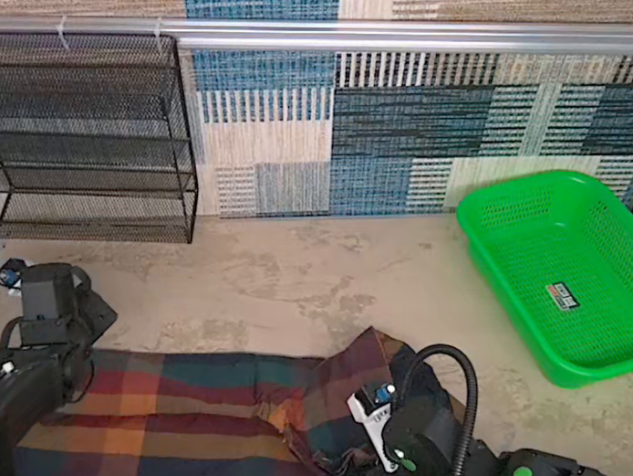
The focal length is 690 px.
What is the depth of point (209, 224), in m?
1.242
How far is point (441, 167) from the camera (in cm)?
120.7
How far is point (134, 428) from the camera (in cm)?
97.3
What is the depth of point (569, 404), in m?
1.002
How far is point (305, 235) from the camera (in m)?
1.215
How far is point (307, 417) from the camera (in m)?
0.955
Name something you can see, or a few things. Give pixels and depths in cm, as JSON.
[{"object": "green plastic basket", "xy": [588, 297], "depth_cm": 111.6}, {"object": "black wire mesh shelf", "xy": [107, 153], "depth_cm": 116.1}]
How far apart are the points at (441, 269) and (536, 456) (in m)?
0.592
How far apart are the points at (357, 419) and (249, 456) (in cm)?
23.2
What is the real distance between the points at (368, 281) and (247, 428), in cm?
34.1
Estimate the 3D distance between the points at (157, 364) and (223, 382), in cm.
10.8
